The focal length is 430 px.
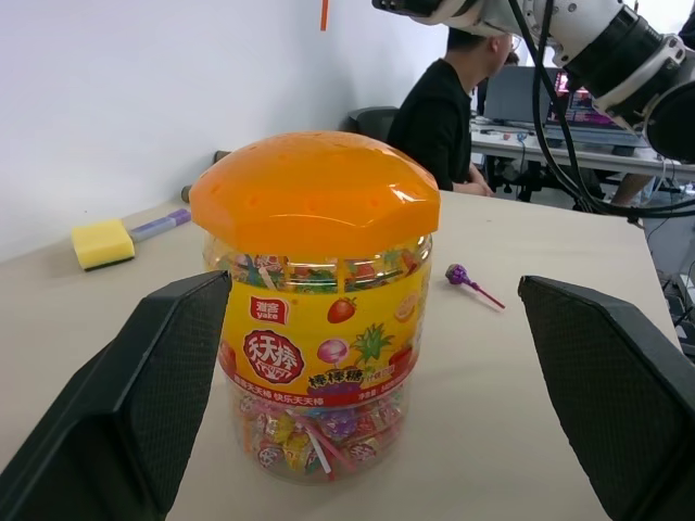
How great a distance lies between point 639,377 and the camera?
6.3 cm

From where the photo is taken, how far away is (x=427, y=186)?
0.211 metres

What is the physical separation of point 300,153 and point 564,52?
23.5 cm

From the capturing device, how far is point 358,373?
22.2 cm

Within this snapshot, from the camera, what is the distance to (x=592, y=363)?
2.90 inches

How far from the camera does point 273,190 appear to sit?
0.194 m

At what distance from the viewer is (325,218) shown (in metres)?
0.186

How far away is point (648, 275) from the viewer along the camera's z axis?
541 millimetres

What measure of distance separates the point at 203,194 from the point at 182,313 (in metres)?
0.156

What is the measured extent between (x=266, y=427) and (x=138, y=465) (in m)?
0.204

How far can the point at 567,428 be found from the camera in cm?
8.1

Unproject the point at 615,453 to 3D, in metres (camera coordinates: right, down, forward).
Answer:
(0.043, 0.031, 0.068)

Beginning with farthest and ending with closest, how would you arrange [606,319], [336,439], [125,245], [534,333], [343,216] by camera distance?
[125,245]
[336,439]
[343,216]
[534,333]
[606,319]

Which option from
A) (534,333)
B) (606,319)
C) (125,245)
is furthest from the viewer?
(125,245)

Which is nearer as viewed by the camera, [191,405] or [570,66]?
[191,405]

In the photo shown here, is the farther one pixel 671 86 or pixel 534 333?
pixel 671 86

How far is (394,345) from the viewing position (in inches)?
8.92

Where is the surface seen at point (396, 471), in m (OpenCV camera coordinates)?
(0.034, 0.142, 0.286)

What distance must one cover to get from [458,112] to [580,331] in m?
1.207

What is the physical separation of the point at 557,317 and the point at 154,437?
0.252ft

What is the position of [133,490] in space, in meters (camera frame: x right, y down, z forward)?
(-0.031, 0.034, 0.062)

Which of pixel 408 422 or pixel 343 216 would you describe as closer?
pixel 343 216

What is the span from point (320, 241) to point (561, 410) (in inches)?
4.90
